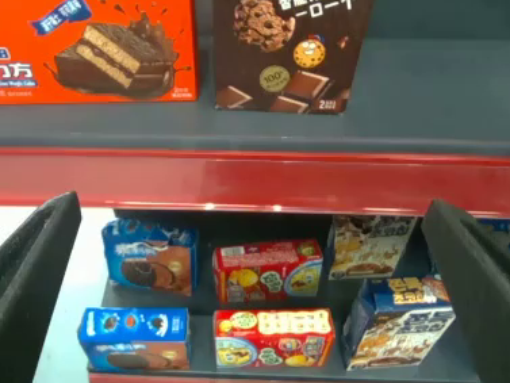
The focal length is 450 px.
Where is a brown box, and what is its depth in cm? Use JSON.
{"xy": [291, 49], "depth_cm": 18.0}
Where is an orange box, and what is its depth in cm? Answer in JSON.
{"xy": [54, 42], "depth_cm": 18.8}
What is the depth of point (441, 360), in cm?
42.8
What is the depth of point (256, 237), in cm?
45.7
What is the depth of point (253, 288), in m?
0.455
